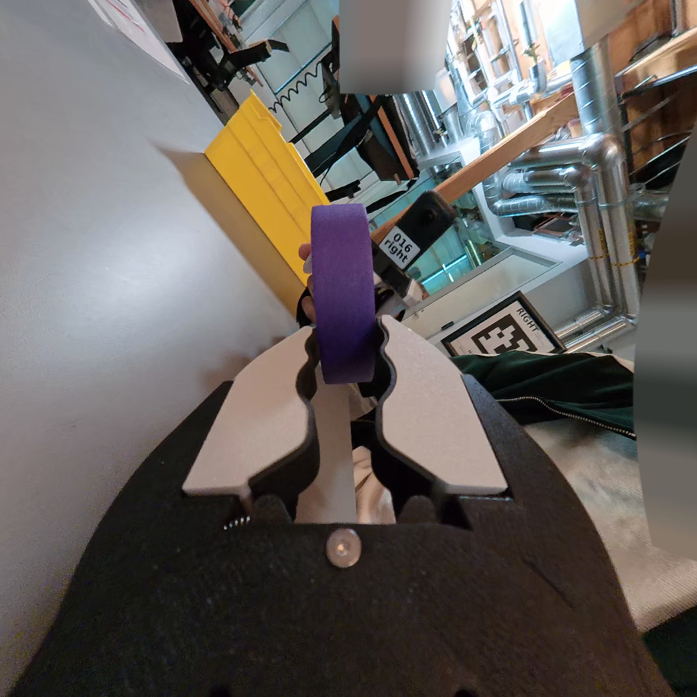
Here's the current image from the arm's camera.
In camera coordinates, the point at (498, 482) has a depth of 6 centimetres.
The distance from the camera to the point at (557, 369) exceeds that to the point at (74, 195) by 23 centimetres.
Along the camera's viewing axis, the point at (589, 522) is 6 centimetres out.
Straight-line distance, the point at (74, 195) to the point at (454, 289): 424 centimetres.
